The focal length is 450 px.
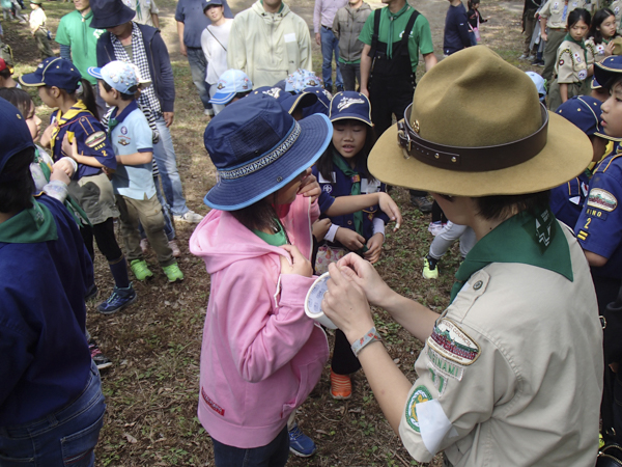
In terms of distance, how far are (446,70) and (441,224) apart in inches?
169

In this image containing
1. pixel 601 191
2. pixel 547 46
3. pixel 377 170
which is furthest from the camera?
pixel 547 46

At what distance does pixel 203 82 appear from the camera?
322 inches

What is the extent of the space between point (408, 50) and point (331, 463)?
4.78m

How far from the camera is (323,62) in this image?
32.1 ft

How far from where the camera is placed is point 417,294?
4605mm

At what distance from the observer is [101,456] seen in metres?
3.08

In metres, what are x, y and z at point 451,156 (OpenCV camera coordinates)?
(0.41, -0.23, 1.32)

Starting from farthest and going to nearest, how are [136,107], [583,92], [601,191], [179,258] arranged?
[583,92], [179,258], [136,107], [601,191]

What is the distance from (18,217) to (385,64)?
505 cm

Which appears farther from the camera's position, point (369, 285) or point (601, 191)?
point (601, 191)

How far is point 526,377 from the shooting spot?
1201 millimetres

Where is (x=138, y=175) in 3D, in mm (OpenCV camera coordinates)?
(-1605, -535, 4156)

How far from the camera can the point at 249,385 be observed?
1.85m

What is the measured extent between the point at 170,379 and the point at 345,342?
5.05 feet

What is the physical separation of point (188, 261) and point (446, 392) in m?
4.28

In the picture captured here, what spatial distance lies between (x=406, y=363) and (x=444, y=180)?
2.73 meters

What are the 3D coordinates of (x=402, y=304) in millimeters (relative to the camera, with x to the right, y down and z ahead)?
(358, 277, 1746)

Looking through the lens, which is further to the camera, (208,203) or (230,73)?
(230,73)

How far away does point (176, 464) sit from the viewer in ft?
9.89

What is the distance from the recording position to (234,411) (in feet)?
6.17

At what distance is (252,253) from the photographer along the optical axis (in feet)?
5.51

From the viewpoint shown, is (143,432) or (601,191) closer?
(601,191)
